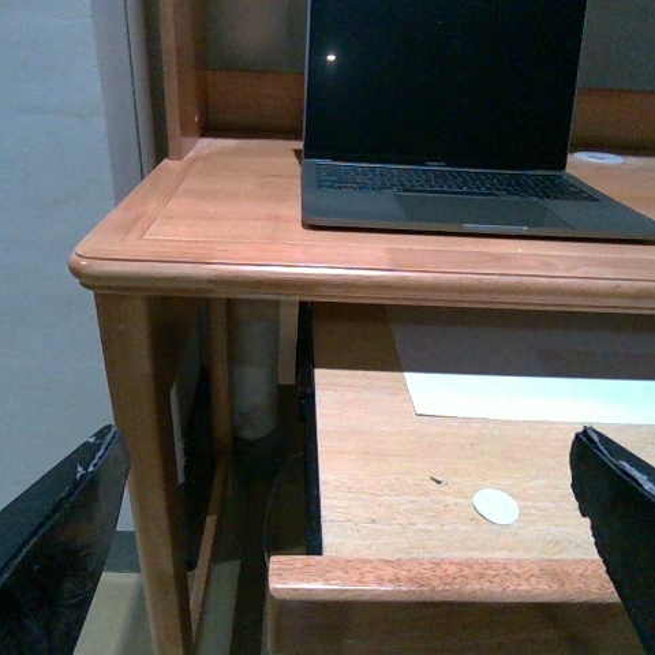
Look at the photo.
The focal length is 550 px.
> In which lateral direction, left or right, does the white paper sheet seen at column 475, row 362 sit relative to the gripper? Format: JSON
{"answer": "right"}
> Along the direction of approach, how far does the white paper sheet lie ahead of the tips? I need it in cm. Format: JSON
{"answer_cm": 26.8}
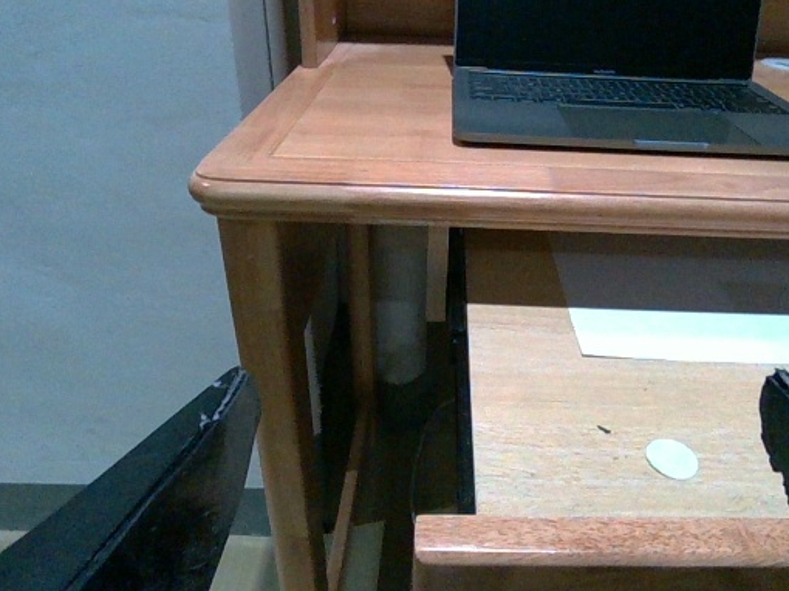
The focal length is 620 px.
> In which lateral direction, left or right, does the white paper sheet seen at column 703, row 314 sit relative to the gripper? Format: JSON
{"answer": "right"}
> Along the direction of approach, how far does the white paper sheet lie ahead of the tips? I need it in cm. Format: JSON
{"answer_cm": 25.1}
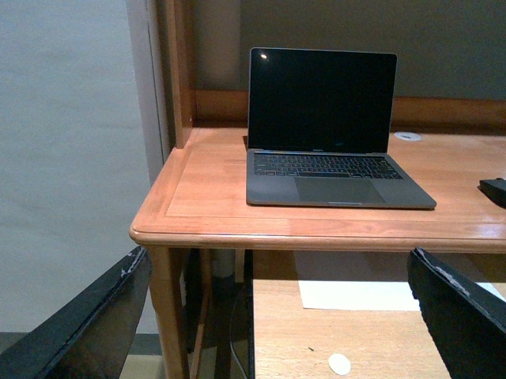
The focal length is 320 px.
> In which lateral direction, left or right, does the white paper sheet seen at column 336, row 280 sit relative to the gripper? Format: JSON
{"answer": "right"}
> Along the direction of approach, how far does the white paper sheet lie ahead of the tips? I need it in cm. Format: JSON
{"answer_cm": 22.7}
